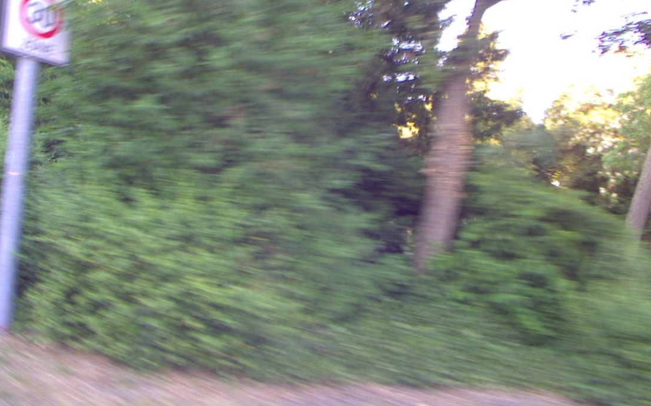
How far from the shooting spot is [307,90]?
516 centimetres

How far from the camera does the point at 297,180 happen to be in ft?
18.0

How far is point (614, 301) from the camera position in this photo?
581cm

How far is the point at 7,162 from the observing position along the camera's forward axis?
617cm

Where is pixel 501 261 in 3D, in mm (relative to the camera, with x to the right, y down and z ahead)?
(1853, 597, 6388)

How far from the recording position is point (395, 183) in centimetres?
670

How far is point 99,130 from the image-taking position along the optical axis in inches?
198

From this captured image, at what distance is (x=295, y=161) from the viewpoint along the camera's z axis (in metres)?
5.25

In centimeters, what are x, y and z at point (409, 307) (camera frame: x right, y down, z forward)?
(84, 102, 604)

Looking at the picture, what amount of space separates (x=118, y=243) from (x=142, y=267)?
26 centimetres

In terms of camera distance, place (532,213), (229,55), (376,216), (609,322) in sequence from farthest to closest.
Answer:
(376,216), (532,213), (609,322), (229,55)

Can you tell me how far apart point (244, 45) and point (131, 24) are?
1.00m

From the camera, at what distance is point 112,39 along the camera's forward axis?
4.57 metres

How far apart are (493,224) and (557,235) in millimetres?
701

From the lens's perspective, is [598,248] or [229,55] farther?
[598,248]

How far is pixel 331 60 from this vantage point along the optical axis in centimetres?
578

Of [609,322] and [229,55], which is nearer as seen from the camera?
[229,55]

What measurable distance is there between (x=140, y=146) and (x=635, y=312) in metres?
4.26

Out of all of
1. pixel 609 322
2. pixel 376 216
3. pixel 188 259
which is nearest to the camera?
pixel 188 259

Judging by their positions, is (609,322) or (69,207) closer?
(69,207)

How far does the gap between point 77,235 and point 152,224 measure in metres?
0.65

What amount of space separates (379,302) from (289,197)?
1.74 metres

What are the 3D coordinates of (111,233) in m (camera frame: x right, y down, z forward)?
(-1.63, 0.22, 4.35)
